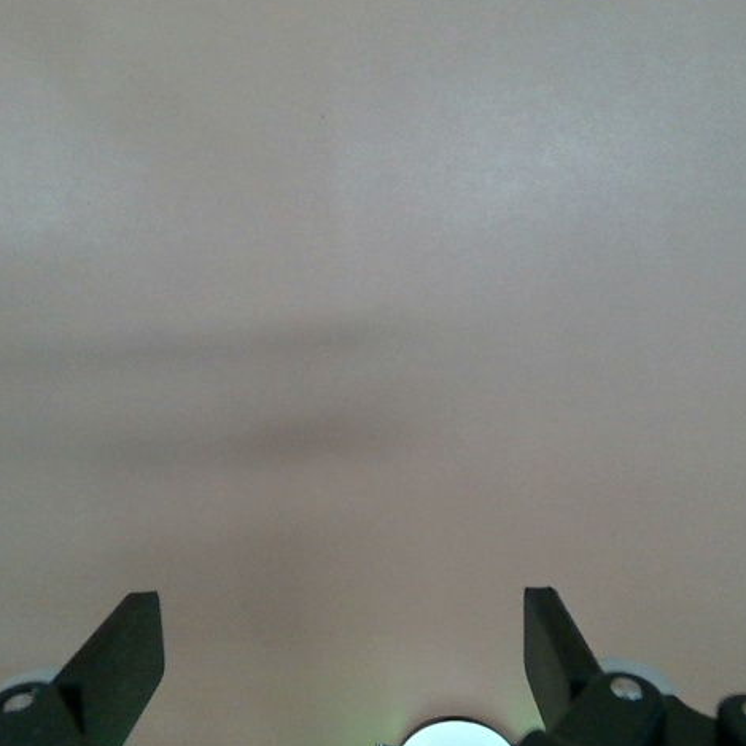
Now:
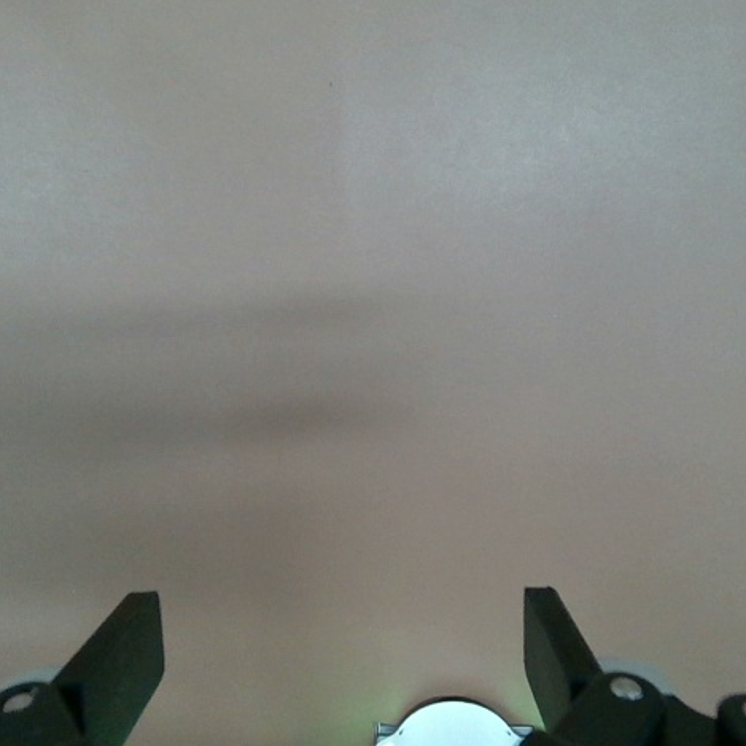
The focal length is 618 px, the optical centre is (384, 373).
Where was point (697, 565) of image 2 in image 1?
[694, 579]
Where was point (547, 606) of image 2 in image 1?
on the gripper
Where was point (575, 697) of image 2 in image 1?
on the gripper
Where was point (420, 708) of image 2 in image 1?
[422, 728]
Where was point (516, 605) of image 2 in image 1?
[514, 622]
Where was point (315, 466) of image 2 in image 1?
[313, 486]
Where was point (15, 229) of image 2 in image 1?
[20, 259]
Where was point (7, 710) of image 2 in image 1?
on the gripper
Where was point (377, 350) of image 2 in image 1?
[372, 371]
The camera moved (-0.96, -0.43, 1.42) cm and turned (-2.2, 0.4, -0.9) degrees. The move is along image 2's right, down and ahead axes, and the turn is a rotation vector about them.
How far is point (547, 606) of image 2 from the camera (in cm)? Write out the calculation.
Same point in image 1: it moves with the camera, so can't triangulate
Depth by eye ≈ 13.4 cm
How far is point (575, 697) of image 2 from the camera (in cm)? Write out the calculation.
Same point in image 1: it moves with the camera, so can't triangulate
Depth by eye ≈ 11.1 cm
